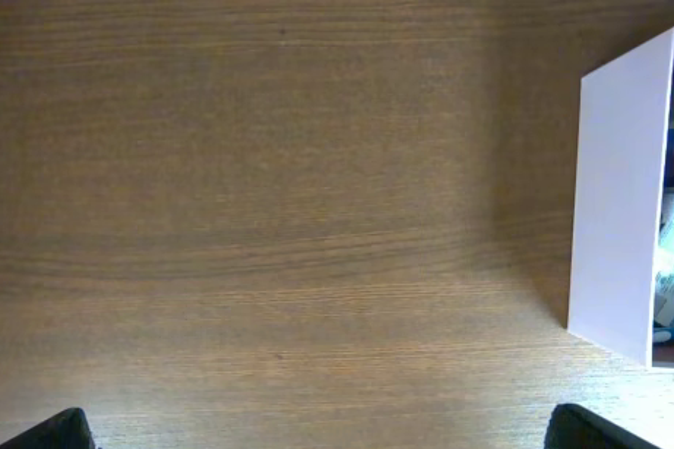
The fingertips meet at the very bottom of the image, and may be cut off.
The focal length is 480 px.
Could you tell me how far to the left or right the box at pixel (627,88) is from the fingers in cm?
18.5 right
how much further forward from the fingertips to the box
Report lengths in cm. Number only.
23.7
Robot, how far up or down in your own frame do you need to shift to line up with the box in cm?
4.2 up
